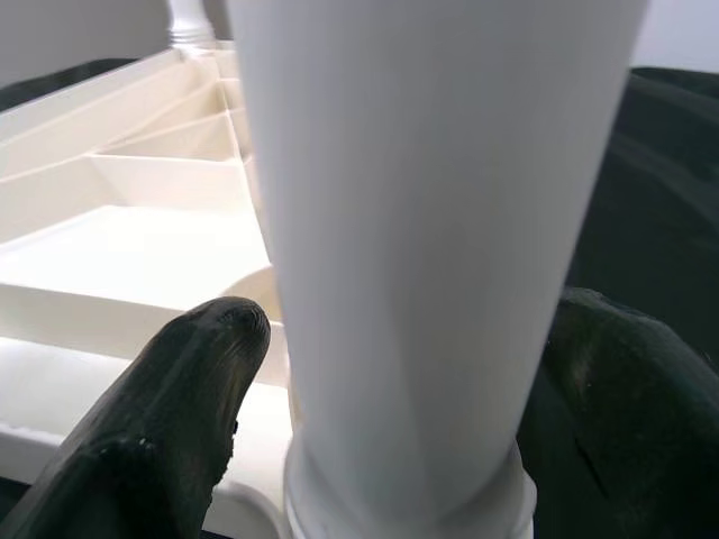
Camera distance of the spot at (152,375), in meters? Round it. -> Around 0.07 meters.
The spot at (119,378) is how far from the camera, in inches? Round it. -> Around 3 inches.
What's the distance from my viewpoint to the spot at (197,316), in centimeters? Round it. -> Around 8 centimeters.
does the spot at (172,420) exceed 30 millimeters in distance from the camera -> Yep.
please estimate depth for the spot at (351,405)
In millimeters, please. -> Around 65 millimeters.
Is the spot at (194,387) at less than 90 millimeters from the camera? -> Yep.
